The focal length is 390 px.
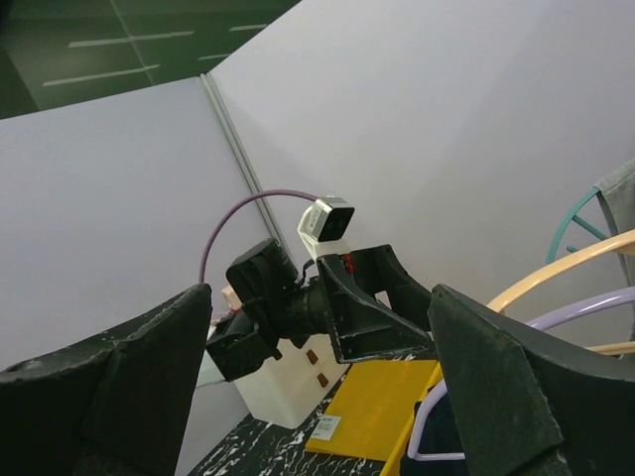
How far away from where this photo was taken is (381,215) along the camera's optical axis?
1003mm

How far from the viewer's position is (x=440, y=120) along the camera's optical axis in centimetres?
80.5

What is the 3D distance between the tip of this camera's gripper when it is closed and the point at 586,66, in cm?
71.2

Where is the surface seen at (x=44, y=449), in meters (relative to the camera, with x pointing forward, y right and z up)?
(0.063, -0.045, -0.034)

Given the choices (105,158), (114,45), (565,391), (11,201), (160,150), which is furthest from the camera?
(114,45)

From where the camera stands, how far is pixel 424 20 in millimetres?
740

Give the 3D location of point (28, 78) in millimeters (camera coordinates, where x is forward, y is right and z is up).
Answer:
(2579, -1968, 1098)

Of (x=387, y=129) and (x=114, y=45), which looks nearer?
(x=387, y=129)

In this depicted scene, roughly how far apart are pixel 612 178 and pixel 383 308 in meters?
0.29

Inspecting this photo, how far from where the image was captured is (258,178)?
1.23m

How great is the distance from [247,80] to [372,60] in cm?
40.2

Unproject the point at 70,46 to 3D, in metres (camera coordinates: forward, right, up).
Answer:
(2.779, -1.813, 1.420)

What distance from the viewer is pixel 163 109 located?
3.514 feet

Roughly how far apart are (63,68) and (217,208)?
2.48m

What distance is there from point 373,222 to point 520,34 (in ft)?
1.71

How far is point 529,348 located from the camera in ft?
0.27

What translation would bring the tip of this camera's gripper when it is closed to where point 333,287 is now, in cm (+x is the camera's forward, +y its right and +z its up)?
(20.5, 1.3, -2.1)

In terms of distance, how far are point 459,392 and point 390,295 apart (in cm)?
30.4

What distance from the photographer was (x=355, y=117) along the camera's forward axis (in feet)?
3.03

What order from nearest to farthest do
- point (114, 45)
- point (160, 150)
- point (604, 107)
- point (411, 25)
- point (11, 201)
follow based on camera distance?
point (604, 107) < point (411, 25) < point (11, 201) < point (160, 150) < point (114, 45)

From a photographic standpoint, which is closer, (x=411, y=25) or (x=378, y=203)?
(x=411, y=25)

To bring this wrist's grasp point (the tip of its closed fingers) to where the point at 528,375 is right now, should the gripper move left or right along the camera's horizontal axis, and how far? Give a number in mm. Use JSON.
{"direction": "right", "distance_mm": 43}

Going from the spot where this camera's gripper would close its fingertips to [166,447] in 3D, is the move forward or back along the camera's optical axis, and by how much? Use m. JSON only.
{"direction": "back", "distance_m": 0.042}

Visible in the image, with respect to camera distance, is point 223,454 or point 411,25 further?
point 223,454

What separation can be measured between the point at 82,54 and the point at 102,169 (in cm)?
254.8

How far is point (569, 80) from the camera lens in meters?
0.65

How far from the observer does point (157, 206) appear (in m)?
1.02
